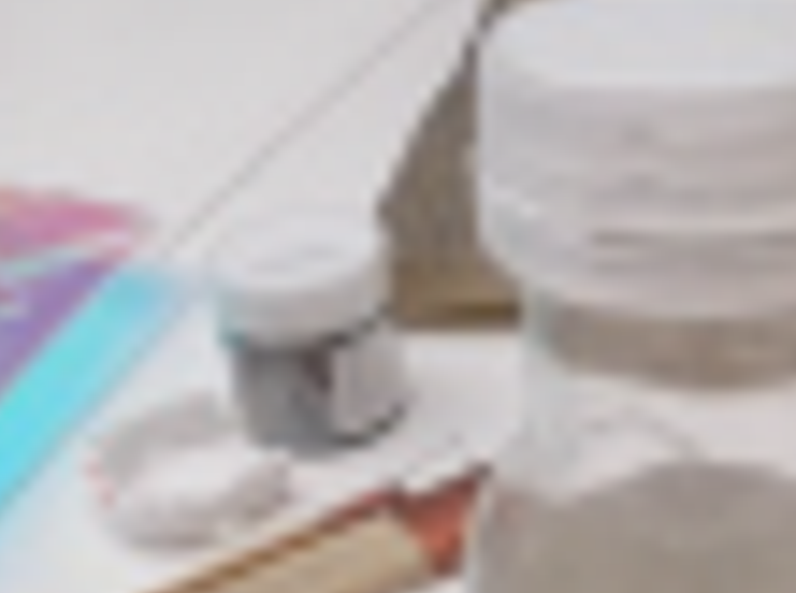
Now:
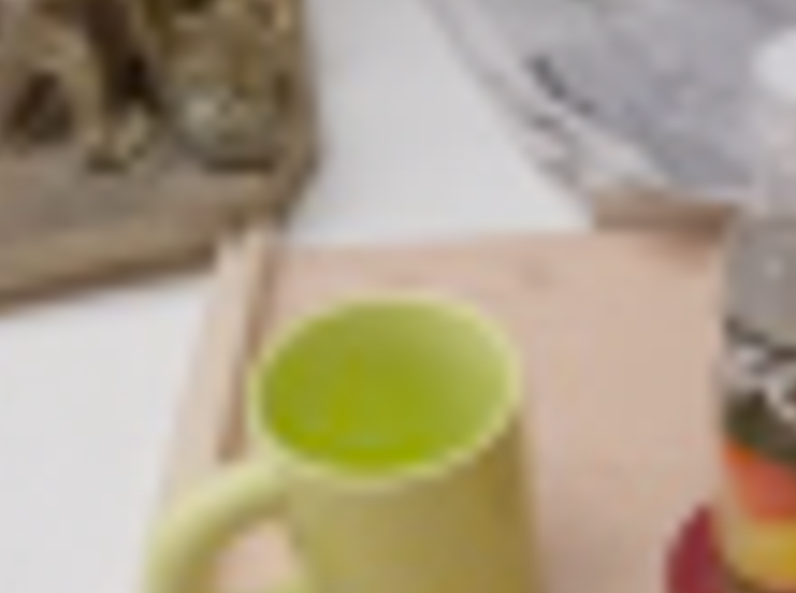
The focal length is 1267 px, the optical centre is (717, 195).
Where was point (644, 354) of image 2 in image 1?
out of view
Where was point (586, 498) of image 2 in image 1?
out of view
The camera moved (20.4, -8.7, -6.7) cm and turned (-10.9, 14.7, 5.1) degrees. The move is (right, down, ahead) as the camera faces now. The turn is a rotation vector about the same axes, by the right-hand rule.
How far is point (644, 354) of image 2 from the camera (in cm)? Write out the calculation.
Match in image 1: out of view, so can't triangulate
Depth by eye ~ 49.8 cm
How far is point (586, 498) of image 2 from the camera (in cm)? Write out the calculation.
Match in image 1: out of view, so can't triangulate
Depth by eye ~ 43.2 cm
